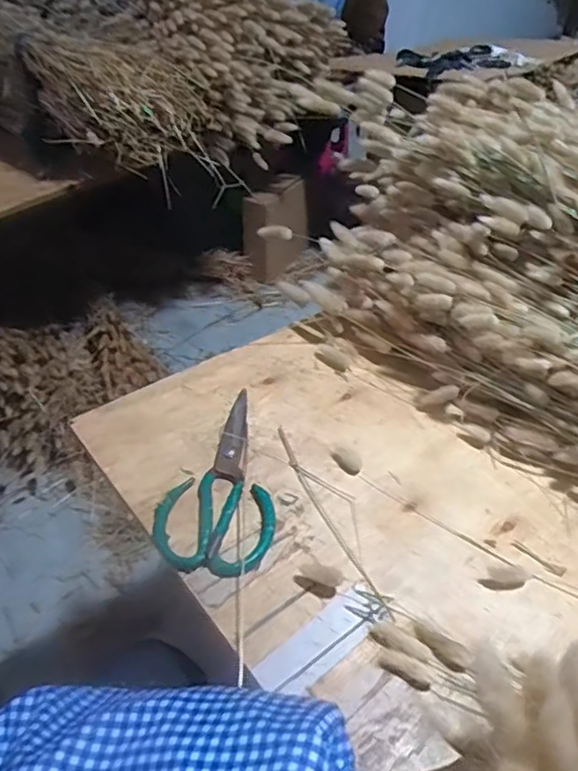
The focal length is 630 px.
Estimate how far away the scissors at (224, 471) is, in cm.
61.1
